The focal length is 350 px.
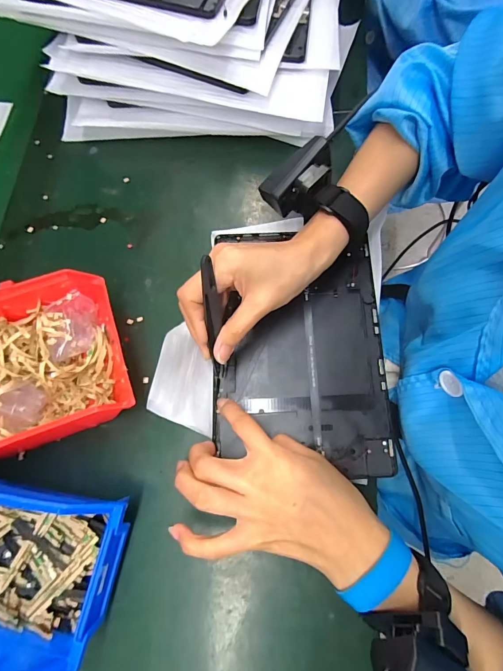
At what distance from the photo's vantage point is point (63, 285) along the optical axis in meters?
0.304

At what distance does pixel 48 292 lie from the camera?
0.305 meters

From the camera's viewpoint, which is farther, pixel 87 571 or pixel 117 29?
pixel 117 29

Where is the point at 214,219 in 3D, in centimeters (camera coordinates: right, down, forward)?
(-3.6, -12.3, 37.5)

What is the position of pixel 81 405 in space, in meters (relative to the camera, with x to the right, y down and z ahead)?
(-0.145, 0.061, 0.317)

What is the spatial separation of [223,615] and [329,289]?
28.8 cm

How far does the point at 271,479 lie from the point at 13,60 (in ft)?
1.941

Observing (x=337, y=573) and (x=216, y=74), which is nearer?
(x=337, y=573)

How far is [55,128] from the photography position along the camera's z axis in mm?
411

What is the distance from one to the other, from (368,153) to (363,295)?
0.412ft

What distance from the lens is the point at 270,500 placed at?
0.242 metres

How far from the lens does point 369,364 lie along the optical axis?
313 millimetres

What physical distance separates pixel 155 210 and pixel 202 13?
0.182 metres

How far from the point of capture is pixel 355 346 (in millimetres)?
320

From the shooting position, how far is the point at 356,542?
0.223 m

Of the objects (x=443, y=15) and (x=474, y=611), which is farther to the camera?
(x=443, y=15)

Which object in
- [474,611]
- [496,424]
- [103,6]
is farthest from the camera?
[103,6]

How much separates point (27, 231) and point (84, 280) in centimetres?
13.0

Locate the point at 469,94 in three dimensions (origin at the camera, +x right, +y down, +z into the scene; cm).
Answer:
(15.8, -17.2, 23.6)

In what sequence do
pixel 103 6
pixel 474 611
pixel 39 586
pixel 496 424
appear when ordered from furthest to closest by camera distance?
pixel 103 6
pixel 39 586
pixel 474 611
pixel 496 424

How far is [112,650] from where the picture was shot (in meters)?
0.268

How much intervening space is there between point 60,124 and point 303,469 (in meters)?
0.443

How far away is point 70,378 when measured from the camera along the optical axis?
0.318 meters
